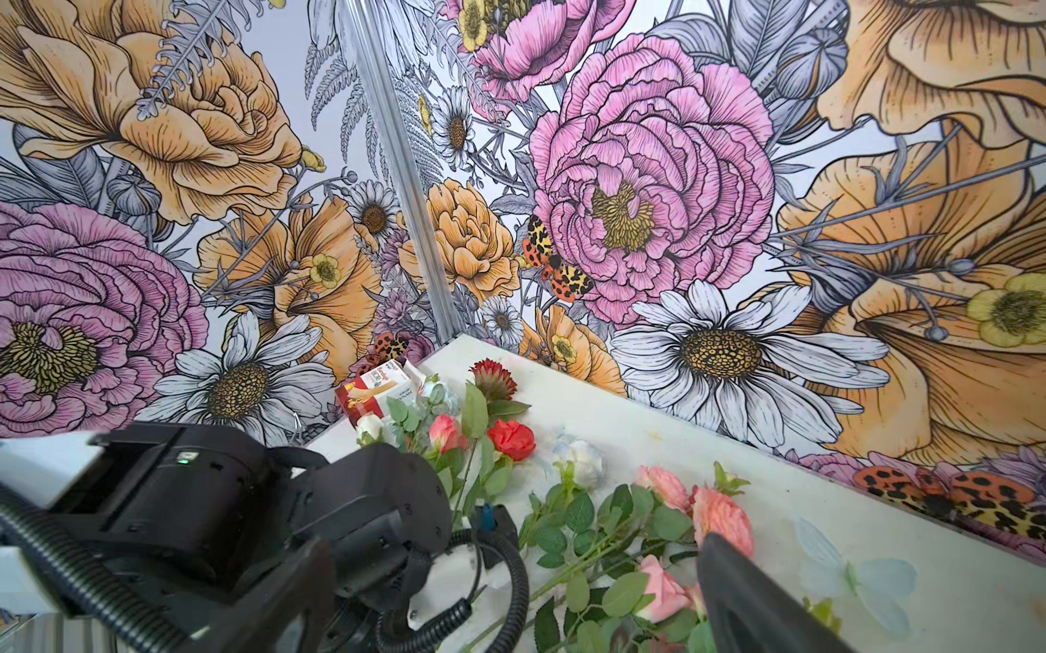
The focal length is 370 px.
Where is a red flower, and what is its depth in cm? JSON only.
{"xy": [510, 436], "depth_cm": 56.5}
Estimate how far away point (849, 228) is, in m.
0.370
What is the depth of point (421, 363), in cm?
83.4
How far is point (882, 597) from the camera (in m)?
0.379
